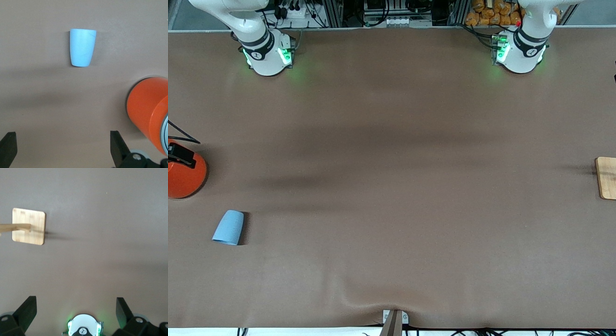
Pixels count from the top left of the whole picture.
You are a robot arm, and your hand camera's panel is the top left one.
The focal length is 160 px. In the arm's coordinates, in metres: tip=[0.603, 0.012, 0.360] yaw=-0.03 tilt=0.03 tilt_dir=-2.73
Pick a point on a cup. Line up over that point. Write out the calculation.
Cup: pixel (82, 47)
Where the gripper would land: (72, 80)
Offset right in the picture ≈ 0.032 m
Offset up in the picture ≈ 0.102 m
Picture right, in the arm's axes = (cos(yaw), sin(yaw)) = (cos(-0.03), sin(-0.03)) = (1.000, -0.030)
Picture up, in the arm's axes = (-sin(yaw), cos(yaw)) = (0.030, 1.000)
Move = offset right × picture right + offset up × picture up = 0.032 × (1.000, -0.030) + 0.102 × (0.030, 1.000) = (0.035, 0.101) m
New position = tip + move = (0.603, 0.012) + (0.035, 0.101) = (0.638, 0.113) m
Distance to move = √(0.035² + 0.101²) = 0.107 m
Lined up to begin with (within 0.02 m)? 0.107 ≥ 0.02, so no
